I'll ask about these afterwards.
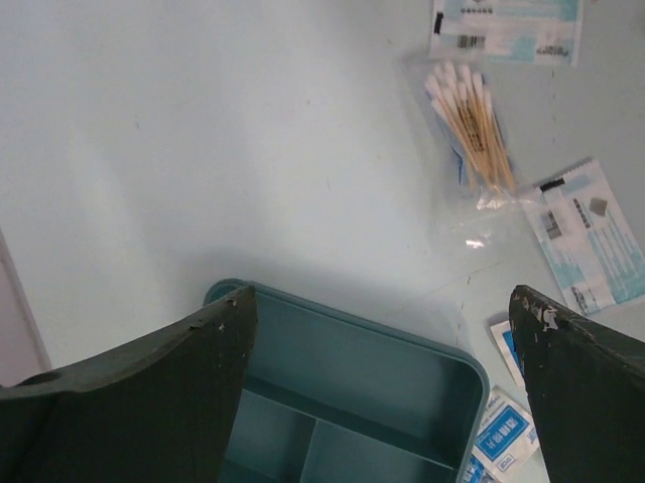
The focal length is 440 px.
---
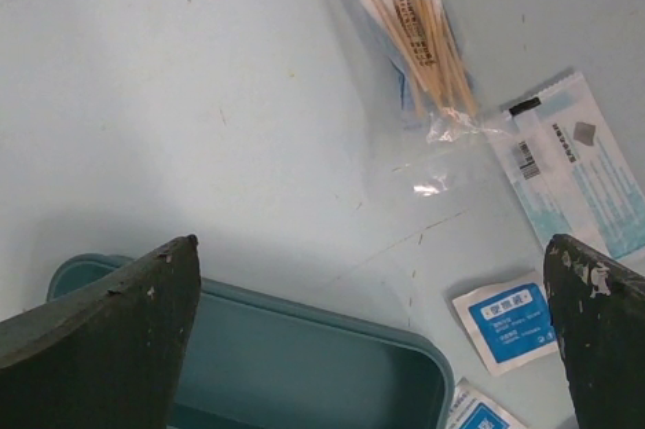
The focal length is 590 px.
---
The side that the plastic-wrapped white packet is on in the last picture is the right.
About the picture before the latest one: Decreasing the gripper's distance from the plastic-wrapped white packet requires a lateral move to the right.
